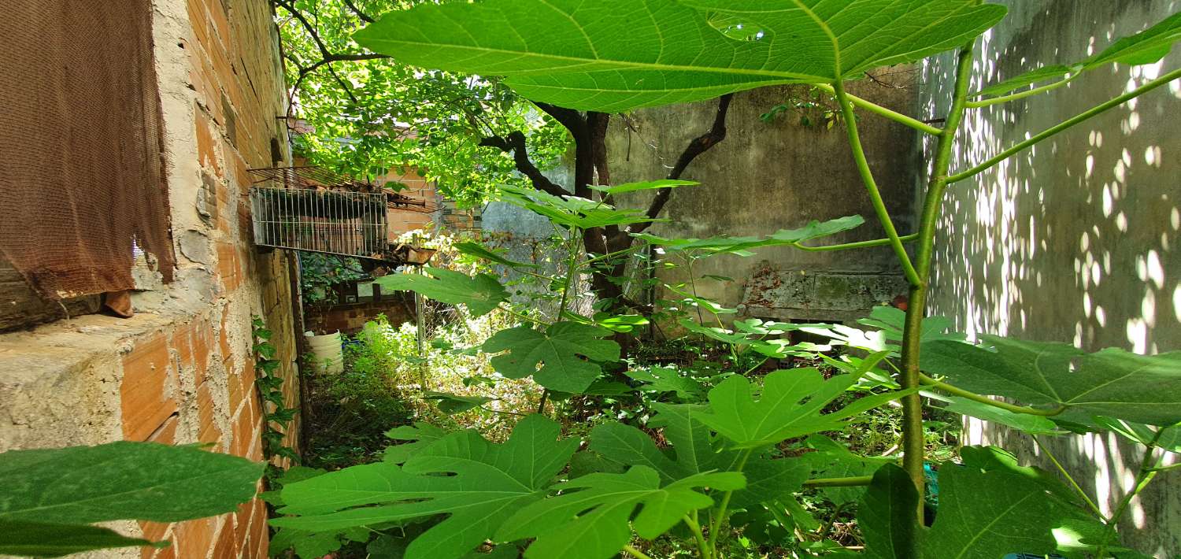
What's the camera depth reading for the large lobed leaf @ (784,407) (inches)?

26.6 inches.

Estimate depth: the surface at (963,360). Report lengths in inches.

30.3 inches.

In this picture, how far from the camera is the surface at (427,35) (inches)?

21.1 inches.

